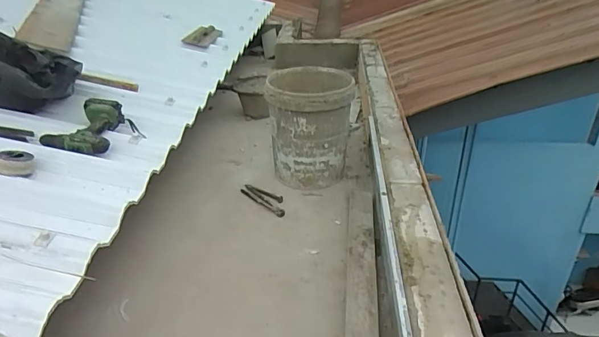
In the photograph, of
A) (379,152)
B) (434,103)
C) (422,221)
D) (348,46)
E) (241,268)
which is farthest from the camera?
(434,103)

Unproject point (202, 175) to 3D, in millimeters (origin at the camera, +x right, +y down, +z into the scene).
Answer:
(-378, 28, 1699)

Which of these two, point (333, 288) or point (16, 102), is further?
point (16, 102)

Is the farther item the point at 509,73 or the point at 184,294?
the point at 509,73

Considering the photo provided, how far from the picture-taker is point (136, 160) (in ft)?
4.177

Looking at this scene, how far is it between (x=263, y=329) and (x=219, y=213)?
55.0cm

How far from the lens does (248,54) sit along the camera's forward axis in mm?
2792

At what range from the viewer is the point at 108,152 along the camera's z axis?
1.254 metres

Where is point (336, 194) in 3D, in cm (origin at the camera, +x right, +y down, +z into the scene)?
(12.5, 8.8, 149.0)

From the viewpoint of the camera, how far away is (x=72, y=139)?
1.241m

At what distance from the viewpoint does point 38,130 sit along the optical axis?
1272mm

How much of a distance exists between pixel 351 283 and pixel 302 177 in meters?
0.481

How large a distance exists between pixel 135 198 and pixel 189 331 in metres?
0.362

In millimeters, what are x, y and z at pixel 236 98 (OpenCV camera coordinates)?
(-296, -328, 2050)

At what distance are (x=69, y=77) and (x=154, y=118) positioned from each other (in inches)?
10.87

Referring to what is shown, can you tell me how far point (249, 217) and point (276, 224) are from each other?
0.362 feet

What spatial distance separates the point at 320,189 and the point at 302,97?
0.343 m

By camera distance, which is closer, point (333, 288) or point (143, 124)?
point (333, 288)

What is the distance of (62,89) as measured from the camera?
4.429ft

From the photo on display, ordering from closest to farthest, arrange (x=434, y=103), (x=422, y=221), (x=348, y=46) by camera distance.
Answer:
(x=422, y=221) < (x=348, y=46) < (x=434, y=103)

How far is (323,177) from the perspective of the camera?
4.919 ft

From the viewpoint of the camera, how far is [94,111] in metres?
1.349

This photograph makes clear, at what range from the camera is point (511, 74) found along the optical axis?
2.542 meters
